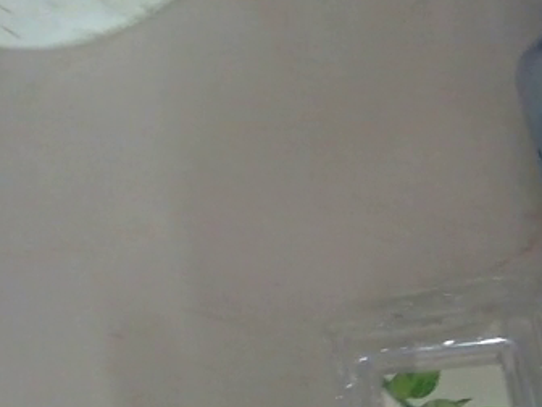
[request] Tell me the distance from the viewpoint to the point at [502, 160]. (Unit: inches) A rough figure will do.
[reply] 8 in
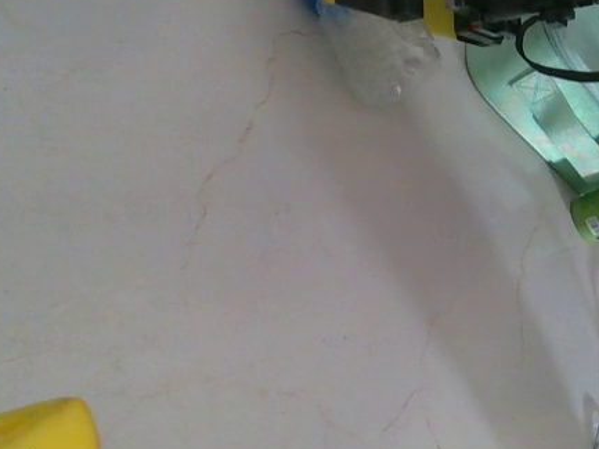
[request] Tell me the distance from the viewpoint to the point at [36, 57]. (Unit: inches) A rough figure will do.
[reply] 10 in
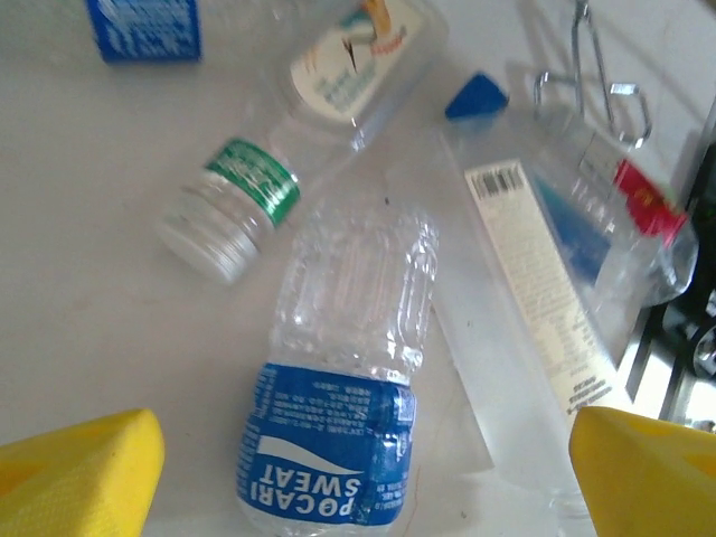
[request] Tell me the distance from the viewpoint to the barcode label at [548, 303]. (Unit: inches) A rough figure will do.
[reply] 7 in
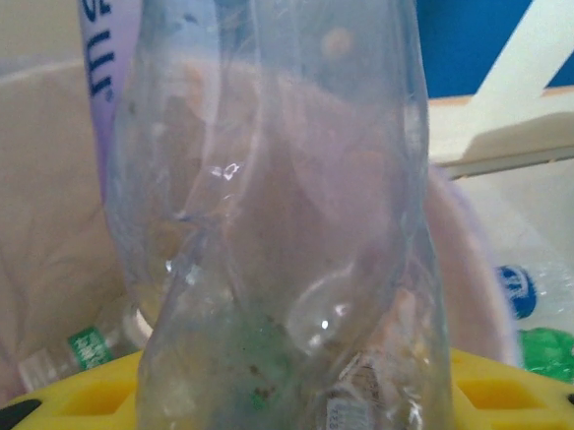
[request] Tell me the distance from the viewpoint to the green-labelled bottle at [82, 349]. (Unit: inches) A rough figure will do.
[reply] 11 in
